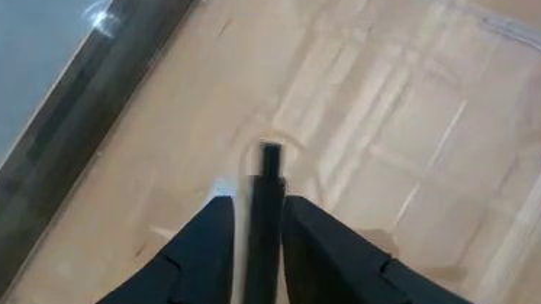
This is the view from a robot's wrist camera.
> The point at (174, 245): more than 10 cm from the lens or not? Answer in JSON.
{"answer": false}
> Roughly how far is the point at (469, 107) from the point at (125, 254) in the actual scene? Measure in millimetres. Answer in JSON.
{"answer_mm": 138}
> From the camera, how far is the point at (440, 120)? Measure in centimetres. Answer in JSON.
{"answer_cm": 17.5}
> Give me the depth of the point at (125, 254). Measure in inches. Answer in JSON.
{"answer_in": 7.0}
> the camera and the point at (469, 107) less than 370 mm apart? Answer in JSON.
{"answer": true}
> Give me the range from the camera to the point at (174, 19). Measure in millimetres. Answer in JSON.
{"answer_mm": 200}
